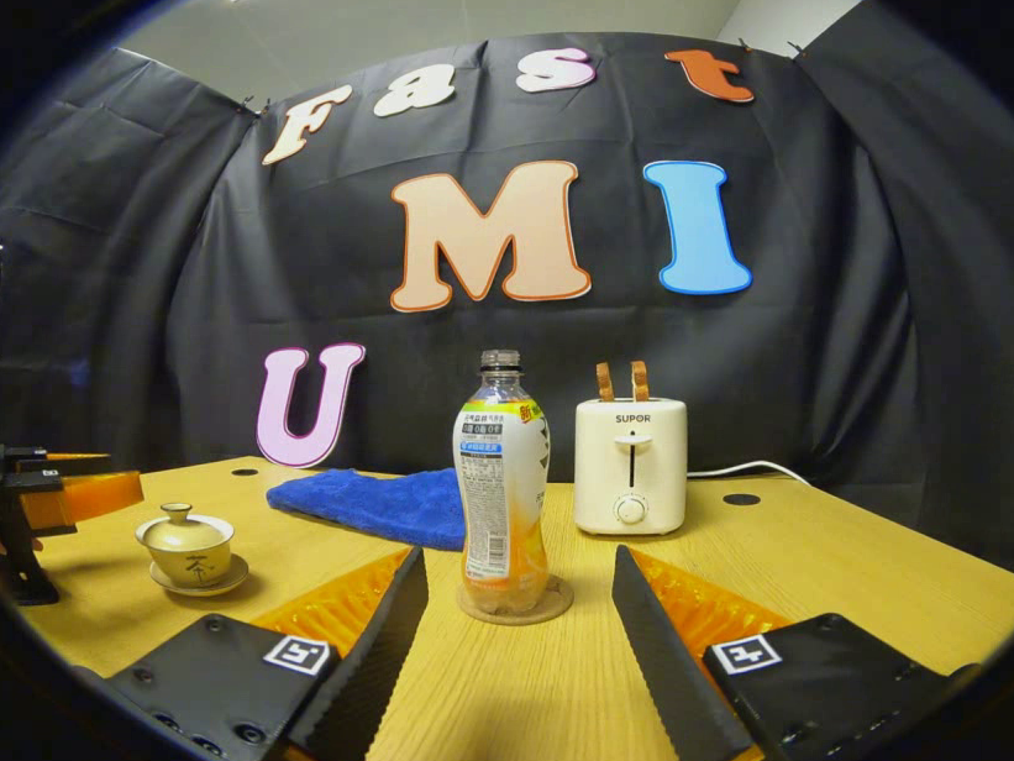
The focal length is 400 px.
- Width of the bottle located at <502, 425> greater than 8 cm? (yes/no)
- no
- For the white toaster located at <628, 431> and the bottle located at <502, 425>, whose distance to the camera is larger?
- the white toaster
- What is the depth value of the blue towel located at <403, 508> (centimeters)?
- 43.9 cm
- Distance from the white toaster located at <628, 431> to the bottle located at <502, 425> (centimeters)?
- 20.2 cm
